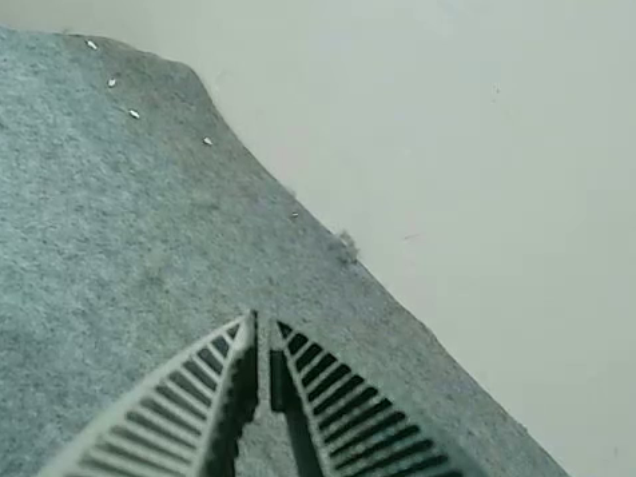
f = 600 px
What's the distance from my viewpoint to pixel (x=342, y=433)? Roughly 9.3 centimetres
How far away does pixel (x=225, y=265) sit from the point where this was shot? Roughly 35.5 centimetres
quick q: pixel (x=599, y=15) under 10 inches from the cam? Nope
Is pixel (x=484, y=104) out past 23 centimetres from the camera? Yep
